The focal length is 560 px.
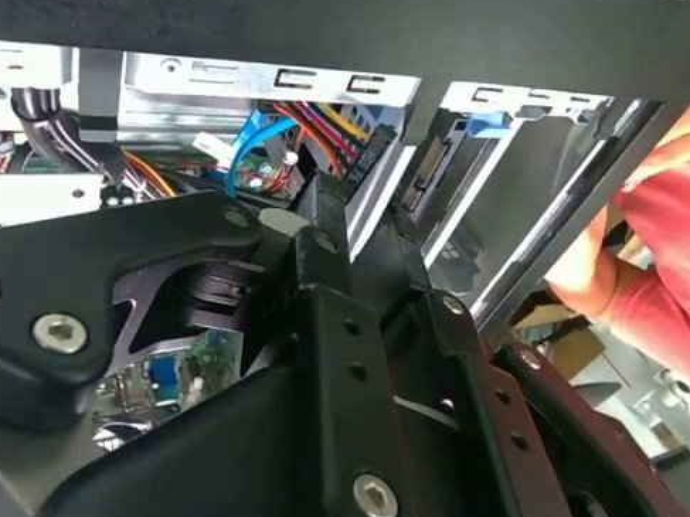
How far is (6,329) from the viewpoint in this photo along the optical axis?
6.6cm

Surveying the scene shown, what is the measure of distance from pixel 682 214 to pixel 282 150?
59.1cm

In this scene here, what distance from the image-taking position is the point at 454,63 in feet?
0.527

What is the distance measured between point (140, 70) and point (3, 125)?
15.1cm

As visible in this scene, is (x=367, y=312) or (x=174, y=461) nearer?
(x=174, y=461)

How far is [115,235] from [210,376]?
434 millimetres

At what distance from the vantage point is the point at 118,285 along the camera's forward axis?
85 millimetres

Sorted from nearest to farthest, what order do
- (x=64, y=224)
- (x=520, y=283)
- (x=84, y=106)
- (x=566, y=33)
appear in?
(x=64, y=224) → (x=84, y=106) → (x=566, y=33) → (x=520, y=283)

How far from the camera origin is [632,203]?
747 millimetres

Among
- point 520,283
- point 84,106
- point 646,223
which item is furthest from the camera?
point 646,223

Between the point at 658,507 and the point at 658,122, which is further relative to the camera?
the point at 658,122

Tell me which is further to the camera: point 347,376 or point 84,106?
point 84,106

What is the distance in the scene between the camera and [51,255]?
0.262 feet

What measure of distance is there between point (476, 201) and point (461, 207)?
0.271 ft

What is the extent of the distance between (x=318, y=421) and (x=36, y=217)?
0.388ft

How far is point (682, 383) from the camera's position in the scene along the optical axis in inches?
96.53

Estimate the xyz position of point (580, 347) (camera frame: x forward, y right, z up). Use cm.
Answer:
(277.2, 113.5, -43.2)

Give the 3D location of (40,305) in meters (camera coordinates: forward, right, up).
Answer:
(0.071, -0.040, -0.006)

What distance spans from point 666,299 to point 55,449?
2.705ft

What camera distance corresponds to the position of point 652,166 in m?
0.490

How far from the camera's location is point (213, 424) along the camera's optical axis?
0.074 m

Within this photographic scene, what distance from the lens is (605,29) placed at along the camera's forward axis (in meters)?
0.176

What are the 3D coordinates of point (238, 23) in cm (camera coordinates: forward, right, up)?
(12.3, -2.4, 5.3)
